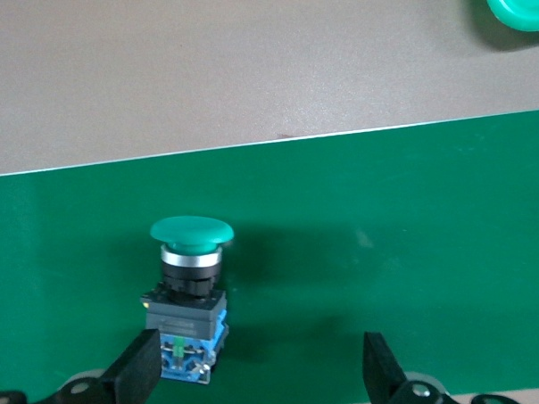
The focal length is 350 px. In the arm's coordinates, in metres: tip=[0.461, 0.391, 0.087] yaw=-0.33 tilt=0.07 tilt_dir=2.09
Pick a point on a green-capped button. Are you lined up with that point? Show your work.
Green-capped button: at (189, 235)
Spot straight below the gripper: (269, 324)
Gap right in the picture ≈ -0.032 m
Gap up in the picture ≈ 0.051 m
Picture right, in the arm's axes = (cos(yaw), sin(yaw)) = (cos(-0.33), sin(-0.33)) = (0.946, -0.324)
Picture up, in the arm's axes = (-sin(yaw), cos(yaw)) = (0.324, 0.946)
Move = gap right × picture right + gap up × picture up = -0.032 × (0.946, -0.324) + 0.051 × (0.324, 0.946) = (-0.014, 0.059) m
Goal = tip + move = (0.461, 0.391) + (-0.014, 0.059) = (0.447, 0.450) m
Distance to move = √((-0.014)² + 0.059²) = 0.061 m
Lined up (within 0.02 m)? 0.061 ≥ 0.02, so no
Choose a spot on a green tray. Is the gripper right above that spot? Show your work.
Green tray: at (526, 15)
Spot straight below the gripper: (269, 324)
Gap right in the picture ≈ 0.157 m
Gap up in the picture ≈ 0.177 m
Picture right, in the arm's axes = (cos(yaw), sin(yaw)) = (cos(-0.33), sin(-0.33)) = (0.946, -0.324)
Picture up, in the arm's axes = (-sin(yaw), cos(yaw)) = (0.324, 0.946)
Move = gap right × picture right + gap up × picture up = 0.157 × (0.946, -0.324) + 0.177 × (0.324, 0.946) = (0.206, 0.117) m
Goal = tip + move = (0.461, 0.391) + (0.206, 0.117) = (0.667, 0.508) m
Distance to move = √(0.206² + 0.117²) = 0.237 m
Lined up (within 0.02 m)? 0.237 ≥ 0.02, so no
